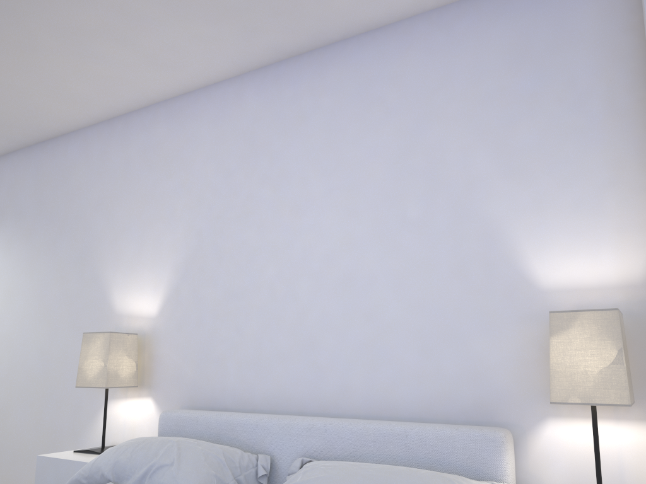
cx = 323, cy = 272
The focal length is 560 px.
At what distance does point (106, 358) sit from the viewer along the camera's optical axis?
2.71 meters

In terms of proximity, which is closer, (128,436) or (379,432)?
(379,432)

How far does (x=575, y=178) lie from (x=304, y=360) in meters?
1.29

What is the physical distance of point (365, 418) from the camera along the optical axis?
88.0 inches

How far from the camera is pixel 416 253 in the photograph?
2226 millimetres

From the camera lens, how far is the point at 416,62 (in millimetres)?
2355

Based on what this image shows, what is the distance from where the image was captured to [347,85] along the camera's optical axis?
2519 millimetres

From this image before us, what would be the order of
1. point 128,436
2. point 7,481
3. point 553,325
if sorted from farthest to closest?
1. point 7,481
2. point 128,436
3. point 553,325

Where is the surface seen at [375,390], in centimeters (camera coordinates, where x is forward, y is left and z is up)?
(223, -21, -47)

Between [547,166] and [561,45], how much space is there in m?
0.46

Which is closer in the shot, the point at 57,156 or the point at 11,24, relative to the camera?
the point at 11,24

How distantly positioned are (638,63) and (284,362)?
177cm

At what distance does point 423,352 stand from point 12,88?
2603 mm

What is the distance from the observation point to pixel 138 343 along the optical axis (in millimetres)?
2981

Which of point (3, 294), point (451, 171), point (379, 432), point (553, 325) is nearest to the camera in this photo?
point (553, 325)

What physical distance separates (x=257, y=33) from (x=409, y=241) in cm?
118

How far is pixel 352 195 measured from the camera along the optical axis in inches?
95.3

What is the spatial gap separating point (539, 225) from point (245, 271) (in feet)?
4.38

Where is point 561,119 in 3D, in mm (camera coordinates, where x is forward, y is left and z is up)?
(2011, -857, 550)

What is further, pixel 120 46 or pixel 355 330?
pixel 120 46

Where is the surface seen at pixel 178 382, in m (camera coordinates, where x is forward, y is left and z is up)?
(2.79, 0.72, -0.55)

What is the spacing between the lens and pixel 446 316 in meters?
2.13

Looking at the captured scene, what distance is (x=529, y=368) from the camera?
6.38 feet
